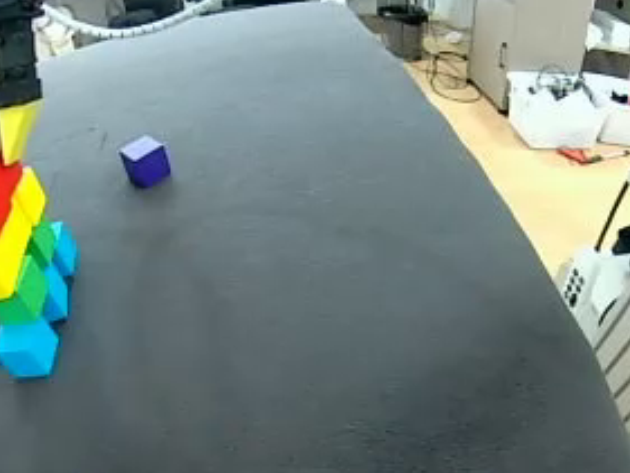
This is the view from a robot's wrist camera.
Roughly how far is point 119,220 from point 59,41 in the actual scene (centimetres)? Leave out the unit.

211.7

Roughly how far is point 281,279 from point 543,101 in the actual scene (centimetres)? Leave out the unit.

178.3

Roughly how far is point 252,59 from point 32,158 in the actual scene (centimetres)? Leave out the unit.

29.8

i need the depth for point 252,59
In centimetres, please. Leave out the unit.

58.7

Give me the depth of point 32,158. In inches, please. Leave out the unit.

18.3

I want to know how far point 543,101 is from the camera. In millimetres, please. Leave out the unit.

1699

